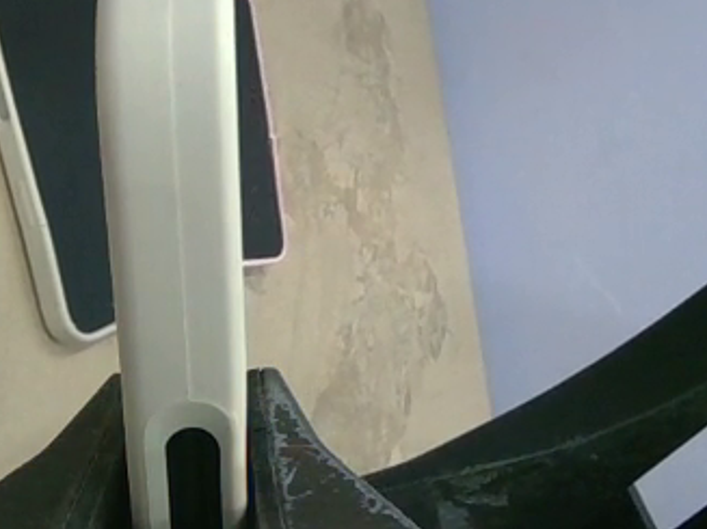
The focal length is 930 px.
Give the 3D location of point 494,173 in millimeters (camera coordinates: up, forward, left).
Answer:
(79, 817, -118)

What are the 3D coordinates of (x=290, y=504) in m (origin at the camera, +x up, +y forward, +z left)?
(-0.023, 0.089, 0.006)

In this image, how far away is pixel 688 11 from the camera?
2.444ft

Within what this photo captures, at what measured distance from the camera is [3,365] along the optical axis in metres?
0.319

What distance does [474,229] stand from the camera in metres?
0.825

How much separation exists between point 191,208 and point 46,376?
0.279 meters

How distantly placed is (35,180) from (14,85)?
0.115 ft

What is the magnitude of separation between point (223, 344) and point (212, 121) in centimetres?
2.1

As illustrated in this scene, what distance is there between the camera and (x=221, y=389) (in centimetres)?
8.8

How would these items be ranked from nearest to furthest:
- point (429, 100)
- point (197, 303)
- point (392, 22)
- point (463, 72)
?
1. point (197, 303)
2. point (392, 22)
3. point (429, 100)
4. point (463, 72)

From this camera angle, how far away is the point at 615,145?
30.45 inches

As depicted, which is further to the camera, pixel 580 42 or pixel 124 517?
pixel 580 42

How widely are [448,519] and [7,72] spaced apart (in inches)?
8.77

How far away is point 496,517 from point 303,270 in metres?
0.338

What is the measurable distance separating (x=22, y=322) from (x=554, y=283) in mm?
549

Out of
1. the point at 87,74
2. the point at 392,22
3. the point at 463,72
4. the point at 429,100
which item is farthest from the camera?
the point at 463,72

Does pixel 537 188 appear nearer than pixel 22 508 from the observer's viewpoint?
No

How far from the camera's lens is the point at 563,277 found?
31.37 inches

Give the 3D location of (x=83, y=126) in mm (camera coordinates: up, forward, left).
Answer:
(54, 355, 106)

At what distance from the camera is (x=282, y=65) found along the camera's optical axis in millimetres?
542

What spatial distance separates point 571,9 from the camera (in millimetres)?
782

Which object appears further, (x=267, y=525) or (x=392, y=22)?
(x=392, y=22)

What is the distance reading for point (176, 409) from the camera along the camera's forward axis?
8.8cm
